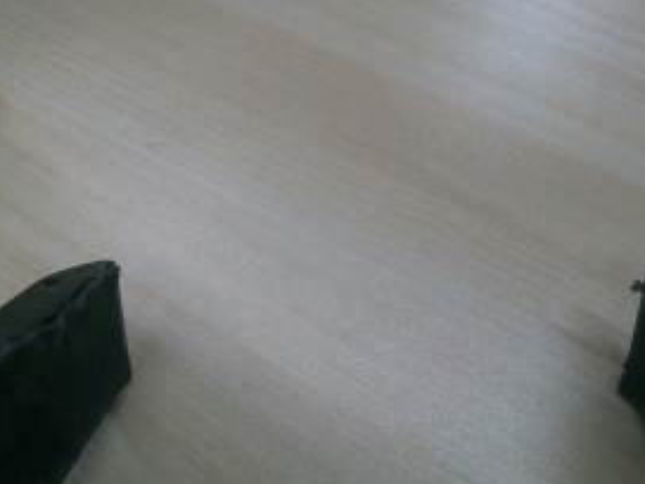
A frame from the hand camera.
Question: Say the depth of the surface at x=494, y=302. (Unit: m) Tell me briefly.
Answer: Around 0.104 m.

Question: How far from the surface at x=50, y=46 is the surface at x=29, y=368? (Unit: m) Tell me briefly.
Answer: 0.108 m

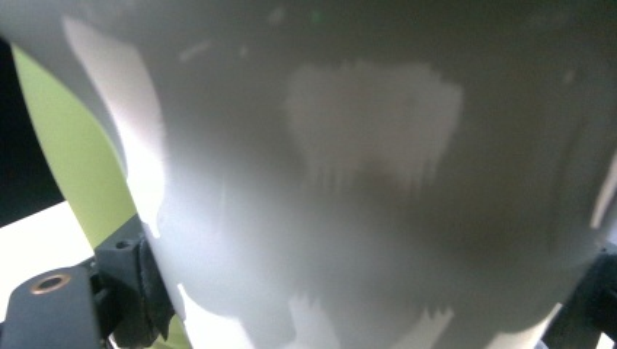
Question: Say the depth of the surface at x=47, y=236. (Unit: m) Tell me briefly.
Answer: Around 0.365 m.

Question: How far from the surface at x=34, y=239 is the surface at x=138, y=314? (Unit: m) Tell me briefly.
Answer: 0.404 m

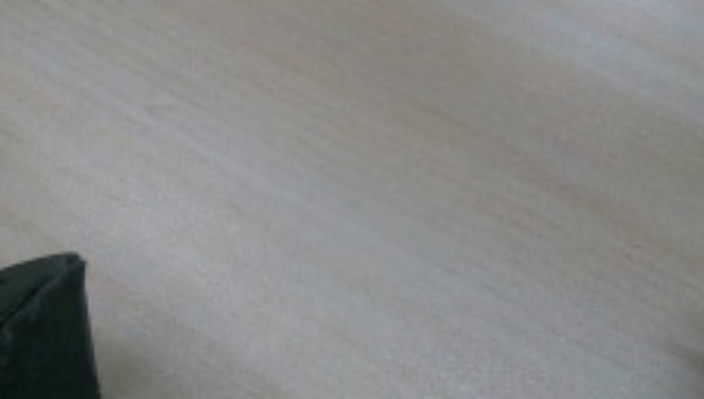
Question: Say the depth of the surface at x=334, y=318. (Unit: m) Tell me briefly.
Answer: Around 0.103 m.

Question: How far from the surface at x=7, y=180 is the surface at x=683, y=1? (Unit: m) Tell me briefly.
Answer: 0.129 m

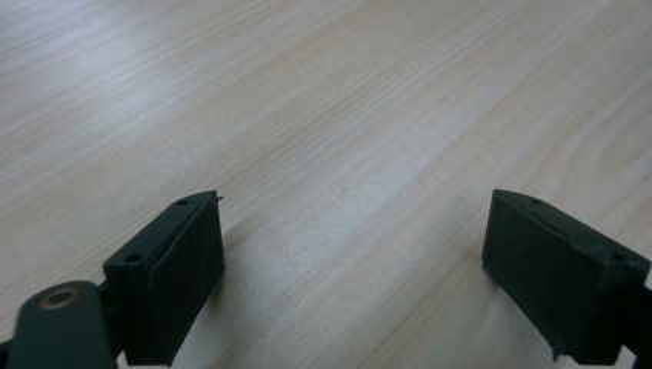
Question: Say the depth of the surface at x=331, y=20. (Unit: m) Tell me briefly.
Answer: Around 0.160 m.

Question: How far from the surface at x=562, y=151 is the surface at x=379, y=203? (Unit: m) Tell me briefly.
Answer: 0.074 m

